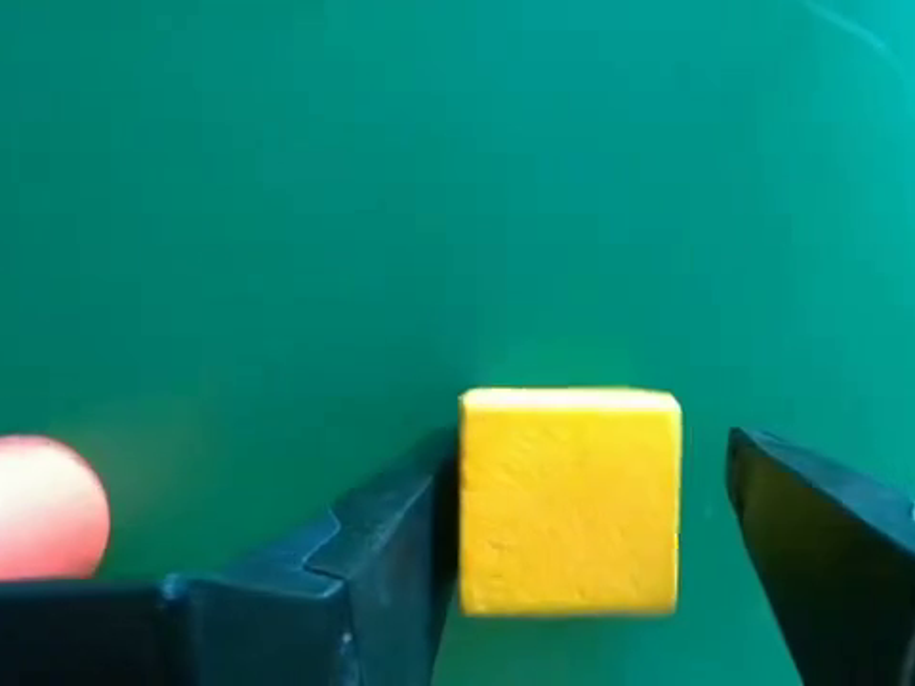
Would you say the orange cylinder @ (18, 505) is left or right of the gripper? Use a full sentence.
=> With the gripper as reference, the orange cylinder @ (18, 505) sits to the left.
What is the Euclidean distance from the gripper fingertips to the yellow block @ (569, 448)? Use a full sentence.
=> The yellow block @ (569, 448) lies roughly 1.2 inches from the fingertips.
